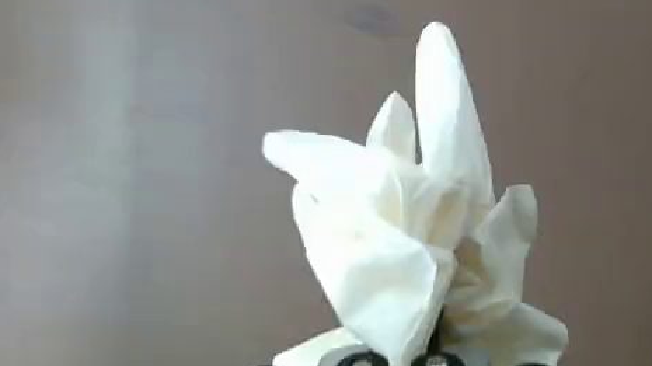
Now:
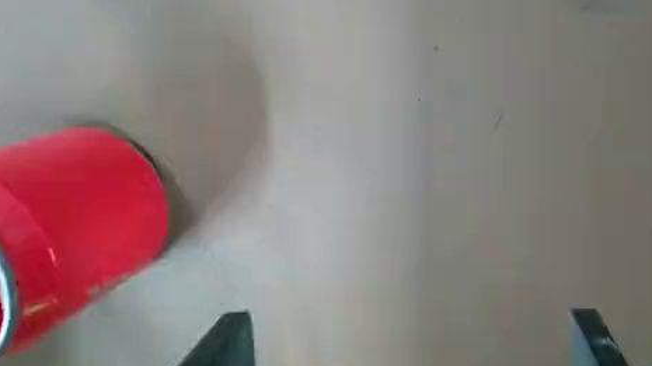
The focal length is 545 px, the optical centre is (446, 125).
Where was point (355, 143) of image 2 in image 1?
[11, 149]
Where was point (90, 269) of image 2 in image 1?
out of view
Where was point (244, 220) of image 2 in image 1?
out of view
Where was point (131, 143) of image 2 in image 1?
out of view
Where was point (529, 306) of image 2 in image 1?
out of view
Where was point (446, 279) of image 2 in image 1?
[127, 348]
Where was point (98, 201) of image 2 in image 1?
out of view
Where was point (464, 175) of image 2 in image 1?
[159, 217]
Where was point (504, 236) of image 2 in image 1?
[207, 304]
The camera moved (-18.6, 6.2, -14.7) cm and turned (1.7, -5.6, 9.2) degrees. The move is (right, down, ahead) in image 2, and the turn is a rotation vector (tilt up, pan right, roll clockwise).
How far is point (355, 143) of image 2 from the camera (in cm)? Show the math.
In image 1: (11, 149)
Lens distortion: small
Without the rotation = (11, 149) rotated by (-1.7, 5.6, -9.2) degrees = (100, 224)
Parallax in x = 100 - 355 = -255 px
Pixels from centre = 100 - 446 = -346 px
Depth = (focal length * move right - pixels from centre * move ahead) / parallax = (545 * (-18.6) - (-346) * (-14.7)) / (-255) = (-10137 - 5086.2) / (-255) = -15223.2 / (-255) = 59.7 cm
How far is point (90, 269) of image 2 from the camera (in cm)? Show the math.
In image 1: out of view, so can't triangulate
Depth ~ 50.0 cm
